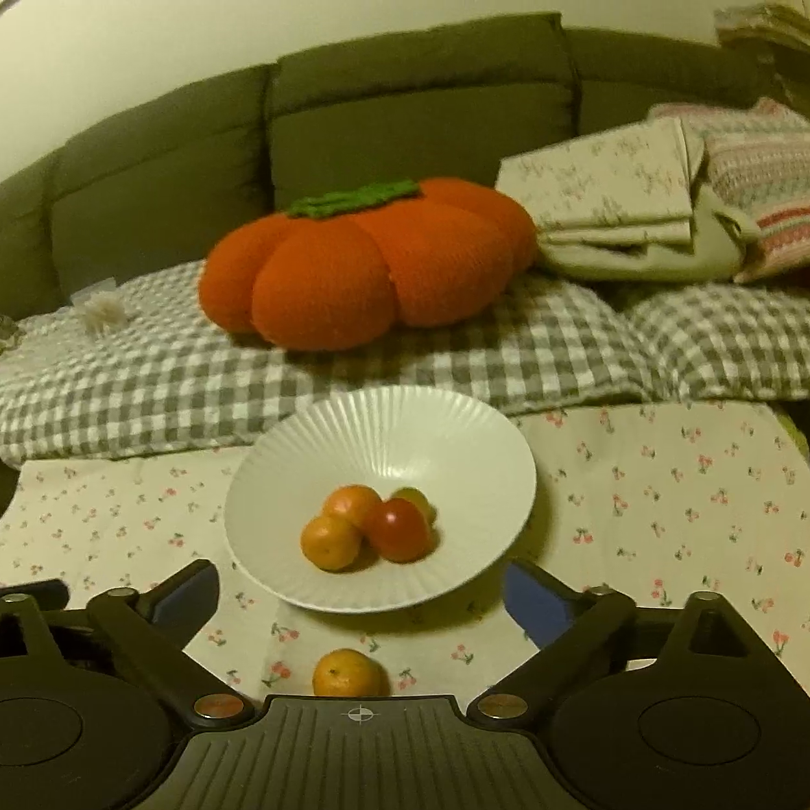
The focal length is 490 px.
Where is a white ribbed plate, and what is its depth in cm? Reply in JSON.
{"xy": [381, 409], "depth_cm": 39.4}
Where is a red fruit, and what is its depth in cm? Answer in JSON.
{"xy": [397, 528], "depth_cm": 28.4}
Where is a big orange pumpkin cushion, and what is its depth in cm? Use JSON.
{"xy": [361, 272], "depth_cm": 37.9}
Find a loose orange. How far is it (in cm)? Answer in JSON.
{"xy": [347, 674], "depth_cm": 23.0}
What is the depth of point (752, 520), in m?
0.26
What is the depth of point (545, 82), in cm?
62.5
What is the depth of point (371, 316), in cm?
38.9
